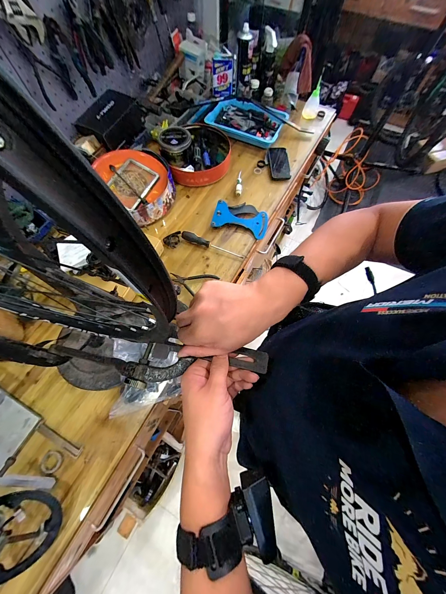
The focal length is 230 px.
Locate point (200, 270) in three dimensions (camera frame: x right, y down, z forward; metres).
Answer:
(-0.077, -0.090, 0.780)

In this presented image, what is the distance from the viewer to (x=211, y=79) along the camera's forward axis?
1021mm

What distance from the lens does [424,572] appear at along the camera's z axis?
0.131 m

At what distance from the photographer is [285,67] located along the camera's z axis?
1.084 meters

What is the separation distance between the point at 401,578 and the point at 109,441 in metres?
0.624

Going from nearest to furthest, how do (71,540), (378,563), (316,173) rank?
(378,563)
(71,540)
(316,173)

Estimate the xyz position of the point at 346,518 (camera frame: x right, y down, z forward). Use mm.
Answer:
(94, 170, 178)

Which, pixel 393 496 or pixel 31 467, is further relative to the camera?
pixel 31 467

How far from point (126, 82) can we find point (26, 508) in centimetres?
134.9

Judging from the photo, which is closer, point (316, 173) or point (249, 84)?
point (249, 84)

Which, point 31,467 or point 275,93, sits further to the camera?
point 275,93

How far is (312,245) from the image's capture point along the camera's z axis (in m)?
0.325

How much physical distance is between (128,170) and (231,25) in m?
0.737

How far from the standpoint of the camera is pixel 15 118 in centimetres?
69.5

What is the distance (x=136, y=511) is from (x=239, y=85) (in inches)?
74.45

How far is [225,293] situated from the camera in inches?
10.79

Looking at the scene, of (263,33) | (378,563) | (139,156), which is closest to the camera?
(378,563)

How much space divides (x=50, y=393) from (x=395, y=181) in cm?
299.2

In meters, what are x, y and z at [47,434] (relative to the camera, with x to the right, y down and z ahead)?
(-0.443, 0.348, 0.585)

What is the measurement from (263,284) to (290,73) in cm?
135.4

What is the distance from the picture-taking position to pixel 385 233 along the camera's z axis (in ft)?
1.057

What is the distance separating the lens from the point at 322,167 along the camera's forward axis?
1815 mm

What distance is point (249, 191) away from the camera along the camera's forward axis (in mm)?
936
